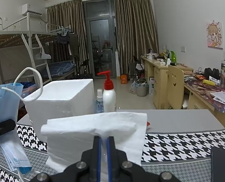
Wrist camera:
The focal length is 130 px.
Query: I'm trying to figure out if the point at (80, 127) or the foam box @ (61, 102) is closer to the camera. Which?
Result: point at (80, 127)
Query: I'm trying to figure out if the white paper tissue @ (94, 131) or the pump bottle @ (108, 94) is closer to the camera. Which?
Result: white paper tissue
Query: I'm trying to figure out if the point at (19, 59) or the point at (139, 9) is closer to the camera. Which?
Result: point at (19, 59)
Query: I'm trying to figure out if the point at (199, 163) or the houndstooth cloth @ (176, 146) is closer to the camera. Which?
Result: point at (199, 163)
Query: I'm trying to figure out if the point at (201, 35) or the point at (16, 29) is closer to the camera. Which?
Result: point at (201, 35)
